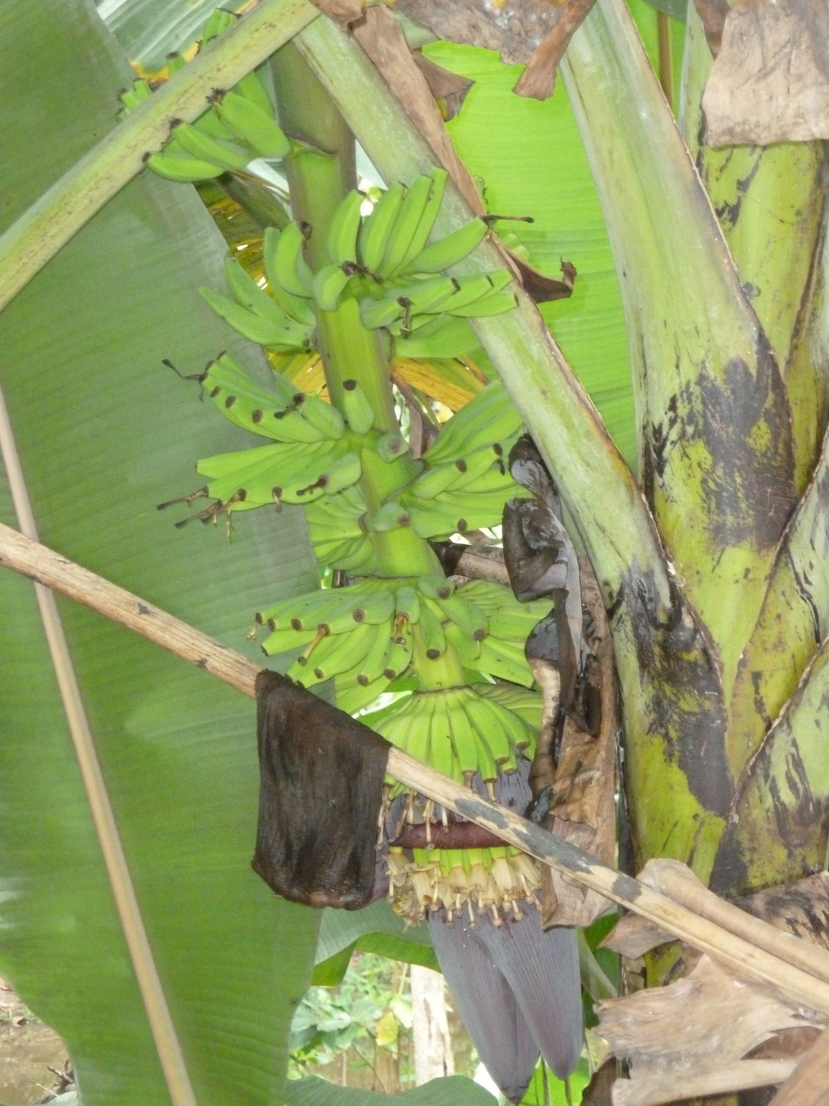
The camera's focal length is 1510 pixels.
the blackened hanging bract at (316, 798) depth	101.8 centimeters
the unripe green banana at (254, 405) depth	106.3 centimeters
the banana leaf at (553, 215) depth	123.5 centimeters
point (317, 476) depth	104.1 centimeters
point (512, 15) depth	92.4 centimeters
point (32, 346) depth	115.7 centimeters
